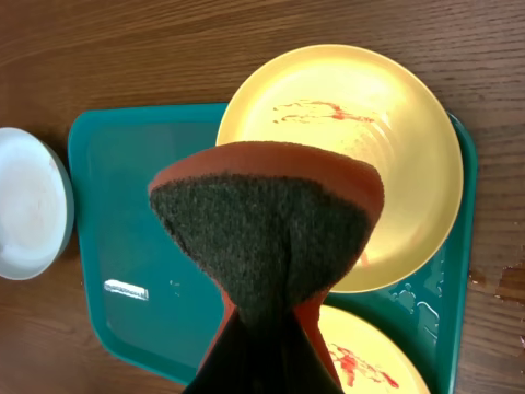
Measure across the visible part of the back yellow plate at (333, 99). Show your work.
True span ≈ 17.6 cm
Edges: (276, 58), (433, 254)
Span in pixels = sqrt((433 - 276)^2 + (254 - 58)^2) = 251 px
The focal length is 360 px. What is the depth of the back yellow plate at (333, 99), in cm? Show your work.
Distance from the camera = focal length * true span / span in pixels = 360 * 17.6 / 251 = 25.2 cm
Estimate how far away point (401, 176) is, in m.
0.253
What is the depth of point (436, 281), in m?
0.265
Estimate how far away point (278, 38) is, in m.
0.291
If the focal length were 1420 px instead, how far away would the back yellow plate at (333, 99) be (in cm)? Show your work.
Distance from the camera = focal length * true span / span in pixels = 1420 * 17.6 / 251 = 99.6 cm
